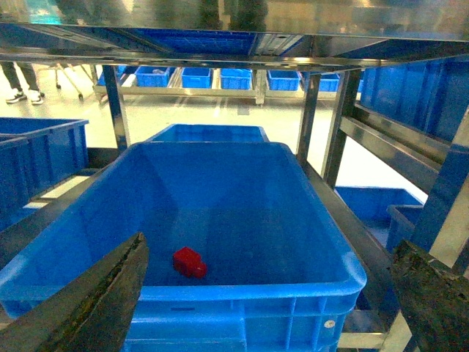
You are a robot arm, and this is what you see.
1. Determine if the end effector, advanced 10 cm along its pointing direction, would still be short of the red block.
yes
2. Could you tell me how far to the left or right the red block is from the fingers?
left: 9.5 cm
3. Give the up/down error between the gripper's forward axis and the red block, measured in the wrist camera view.
down: 28.1 cm
